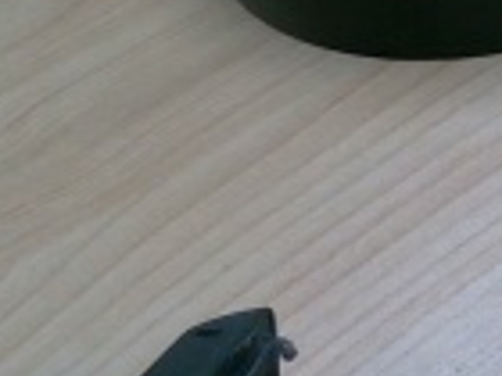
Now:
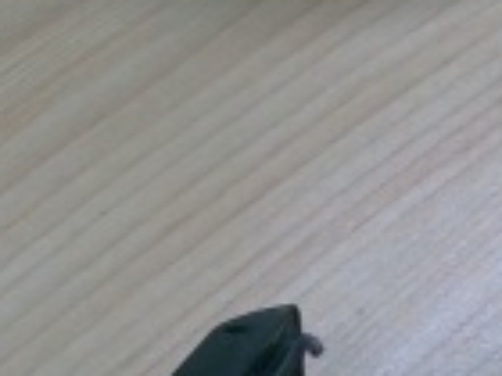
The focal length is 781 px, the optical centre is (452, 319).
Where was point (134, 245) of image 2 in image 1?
[255, 298]
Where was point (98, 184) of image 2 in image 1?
[223, 241]
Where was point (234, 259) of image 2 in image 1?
[344, 316]
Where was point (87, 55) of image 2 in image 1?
[214, 123]
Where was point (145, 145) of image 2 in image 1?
[265, 207]
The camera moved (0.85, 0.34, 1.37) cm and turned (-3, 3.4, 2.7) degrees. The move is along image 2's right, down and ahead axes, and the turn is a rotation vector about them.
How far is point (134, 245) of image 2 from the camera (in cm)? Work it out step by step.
Same point in image 1: (255, 298)
Lens distortion: small
With the camera's turn undone = (255, 298) rotated by (3, -3.4, -2.7) degrees = (203, 267)
Disparity in x = 203 - 134 = 69 px
Pixels from centre = 203 - 452 = -249 px
Depth = (focal length · move right - pixels from centre · move ahead) / disparity = (781 · 0.85 - (-249) · 1.37) / 69 = (663.85 - (-341.13)) / 69 = 1004.98 / 69 = 14.6 cm
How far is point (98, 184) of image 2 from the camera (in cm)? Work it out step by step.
Same point in image 1: (223, 241)
Lens distortion: small
With the camera's turn undone = (223, 241) rotated by (3, -3.4, -2.7) degrees = (166, 210)
Disparity in x = 166 - 98 = 68 px
Pixels from centre = 166 - 452 = -286 px
Depth = (focal length · move right - pixels from centre · move ahead) / disparity = (781 · 0.85 - (-286) · 1.37) / 68 = (663.85 - (-391.82)) / 68 = 1055.67 / 68 = 15.5 cm
